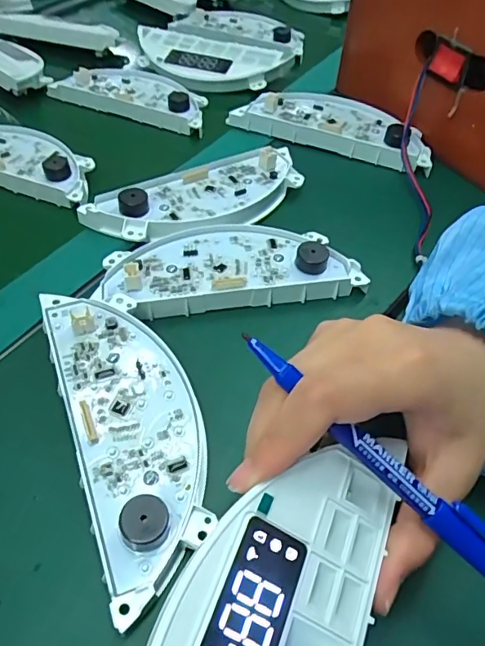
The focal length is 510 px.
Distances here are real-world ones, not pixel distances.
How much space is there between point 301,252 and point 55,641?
0.25 m

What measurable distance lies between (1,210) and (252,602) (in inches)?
15.08

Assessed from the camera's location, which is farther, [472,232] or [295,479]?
[472,232]

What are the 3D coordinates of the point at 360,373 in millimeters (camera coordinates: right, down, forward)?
(41, 17, 174)

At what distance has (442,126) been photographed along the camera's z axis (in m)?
0.44

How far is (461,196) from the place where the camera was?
16.88 inches

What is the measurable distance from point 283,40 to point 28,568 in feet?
1.98

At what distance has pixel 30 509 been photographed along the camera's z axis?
249 millimetres

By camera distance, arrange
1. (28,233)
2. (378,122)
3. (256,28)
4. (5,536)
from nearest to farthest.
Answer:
1. (5,536)
2. (28,233)
3. (378,122)
4. (256,28)

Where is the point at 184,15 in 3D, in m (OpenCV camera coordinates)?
(-0.076, -0.401, 0.660)

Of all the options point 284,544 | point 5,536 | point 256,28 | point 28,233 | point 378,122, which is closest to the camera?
point 284,544

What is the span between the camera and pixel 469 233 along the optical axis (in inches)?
10.68

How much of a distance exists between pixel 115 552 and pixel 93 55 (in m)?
0.60

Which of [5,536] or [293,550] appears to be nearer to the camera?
[293,550]

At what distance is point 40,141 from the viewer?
457 mm

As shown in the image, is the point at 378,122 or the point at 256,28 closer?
the point at 378,122

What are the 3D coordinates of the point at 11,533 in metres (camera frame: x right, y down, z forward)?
(-0.110, 0.100, 0.240)

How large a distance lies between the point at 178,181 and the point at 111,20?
51.4cm

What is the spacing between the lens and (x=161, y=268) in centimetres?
33.5

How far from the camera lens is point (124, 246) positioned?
355mm

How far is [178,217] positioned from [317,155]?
163 millimetres

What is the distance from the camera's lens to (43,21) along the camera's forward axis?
0.62m

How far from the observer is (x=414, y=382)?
17.8cm
